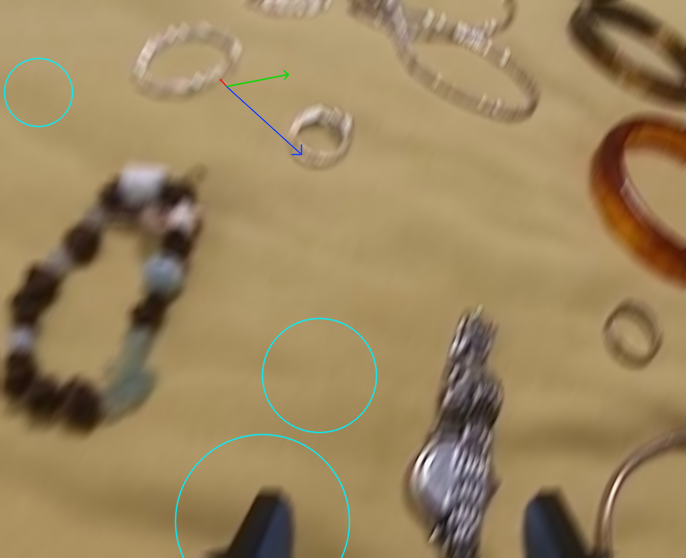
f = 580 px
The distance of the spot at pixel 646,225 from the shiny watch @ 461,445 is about 10.8 cm.
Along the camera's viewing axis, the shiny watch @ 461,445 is 14.1 cm out.
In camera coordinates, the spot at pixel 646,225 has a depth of 18.4 cm.
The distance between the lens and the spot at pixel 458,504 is 13.3 cm.
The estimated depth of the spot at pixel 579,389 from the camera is 15.5 cm.
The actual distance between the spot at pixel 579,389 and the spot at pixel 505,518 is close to 4.6 cm.
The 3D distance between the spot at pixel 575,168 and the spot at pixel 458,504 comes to 13.2 cm.
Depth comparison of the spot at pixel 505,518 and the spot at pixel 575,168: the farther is the spot at pixel 575,168.
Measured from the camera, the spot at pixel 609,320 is 16.8 cm away.
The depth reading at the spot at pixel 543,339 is 16.2 cm.
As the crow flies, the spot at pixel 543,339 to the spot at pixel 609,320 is 2.6 cm.
